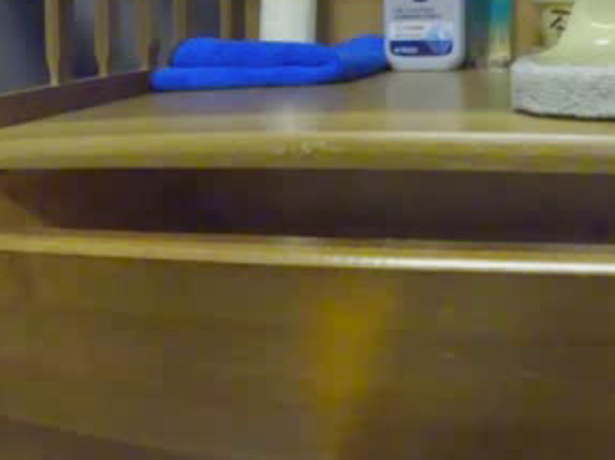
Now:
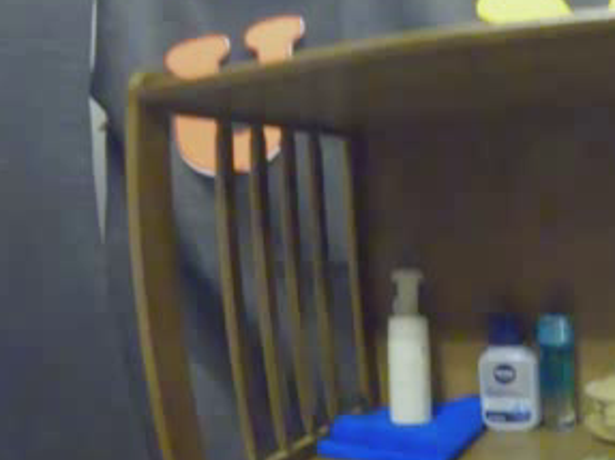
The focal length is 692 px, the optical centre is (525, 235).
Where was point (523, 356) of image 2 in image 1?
out of view
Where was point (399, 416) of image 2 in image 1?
[272, 37]
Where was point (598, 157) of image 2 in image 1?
out of view
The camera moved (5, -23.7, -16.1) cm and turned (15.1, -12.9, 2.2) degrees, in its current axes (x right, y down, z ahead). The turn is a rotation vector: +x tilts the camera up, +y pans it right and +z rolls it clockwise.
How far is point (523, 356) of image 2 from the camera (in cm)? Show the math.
Match in image 1: out of view, so can't triangulate
Depth by eye ≈ 69.0 cm
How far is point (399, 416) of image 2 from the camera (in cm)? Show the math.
Match in image 1: (272, 37)
Lens distortion: too large to triangulate
Depth by eye ≈ 70.2 cm
